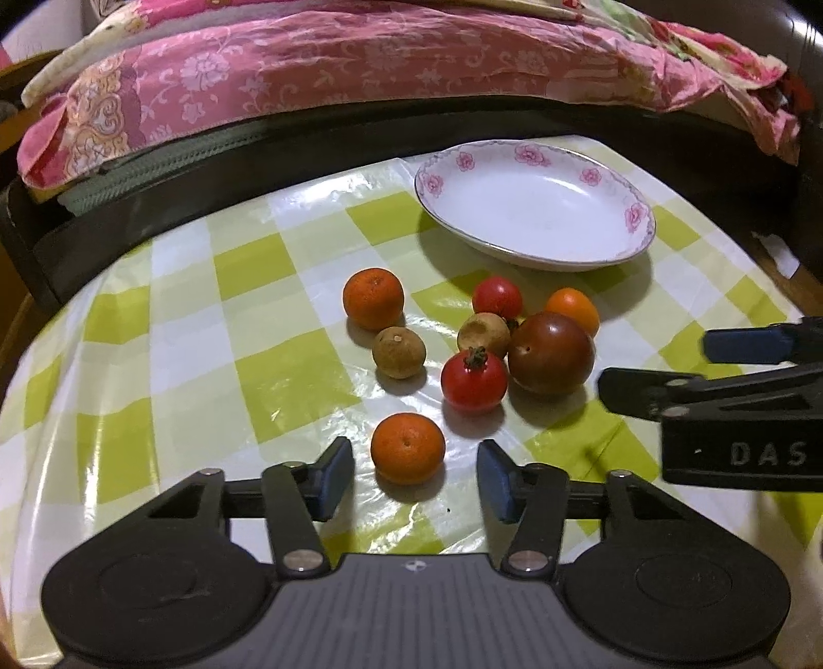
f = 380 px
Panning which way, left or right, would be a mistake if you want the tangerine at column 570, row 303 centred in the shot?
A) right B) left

B)

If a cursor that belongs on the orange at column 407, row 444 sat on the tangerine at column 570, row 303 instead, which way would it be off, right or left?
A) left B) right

B)

